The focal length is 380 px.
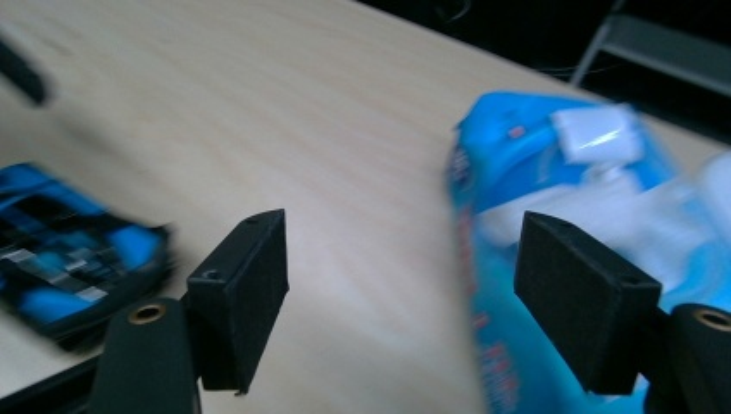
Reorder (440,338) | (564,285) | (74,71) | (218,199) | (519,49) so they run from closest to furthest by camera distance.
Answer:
(564,285)
(440,338)
(218,199)
(74,71)
(519,49)

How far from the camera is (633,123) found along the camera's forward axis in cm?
20.2

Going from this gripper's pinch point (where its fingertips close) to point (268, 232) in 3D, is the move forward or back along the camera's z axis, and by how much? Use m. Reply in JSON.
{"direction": "back", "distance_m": 0.029}

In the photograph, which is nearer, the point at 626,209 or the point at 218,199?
the point at 626,209

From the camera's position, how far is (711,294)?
0.492 ft

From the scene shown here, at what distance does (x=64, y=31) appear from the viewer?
376 millimetres

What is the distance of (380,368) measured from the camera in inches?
7.25

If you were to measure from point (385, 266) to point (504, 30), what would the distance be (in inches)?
67.72

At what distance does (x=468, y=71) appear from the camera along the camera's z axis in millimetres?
413

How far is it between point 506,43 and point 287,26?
4.877ft

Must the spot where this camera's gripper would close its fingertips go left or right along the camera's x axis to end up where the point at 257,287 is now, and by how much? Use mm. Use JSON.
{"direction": "left", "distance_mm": 31}

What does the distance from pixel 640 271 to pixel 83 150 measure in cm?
32.1

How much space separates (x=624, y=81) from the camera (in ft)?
6.115

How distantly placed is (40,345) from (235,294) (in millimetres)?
177

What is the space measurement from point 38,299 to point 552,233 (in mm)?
202

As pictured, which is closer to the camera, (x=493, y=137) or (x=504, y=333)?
(x=504, y=333)

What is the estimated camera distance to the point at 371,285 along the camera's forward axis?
0.216 m

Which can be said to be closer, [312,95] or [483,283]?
[483,283]

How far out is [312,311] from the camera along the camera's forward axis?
201mm

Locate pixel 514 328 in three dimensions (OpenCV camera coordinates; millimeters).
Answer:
(64, 52, 160)

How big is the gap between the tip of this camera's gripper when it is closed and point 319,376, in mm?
104

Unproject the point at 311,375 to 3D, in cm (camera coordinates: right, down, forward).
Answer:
(-2.6, 8.0, 17.9)

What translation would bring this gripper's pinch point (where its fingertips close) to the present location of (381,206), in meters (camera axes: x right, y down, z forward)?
(0.003, -0.007, 0.147)

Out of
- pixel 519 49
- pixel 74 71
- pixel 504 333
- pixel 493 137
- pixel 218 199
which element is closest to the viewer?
pixel 504 333

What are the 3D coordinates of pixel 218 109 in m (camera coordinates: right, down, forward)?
(-0.124, -0.082, 0.314)

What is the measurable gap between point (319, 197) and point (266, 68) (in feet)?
0.600

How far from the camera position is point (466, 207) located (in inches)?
8.73
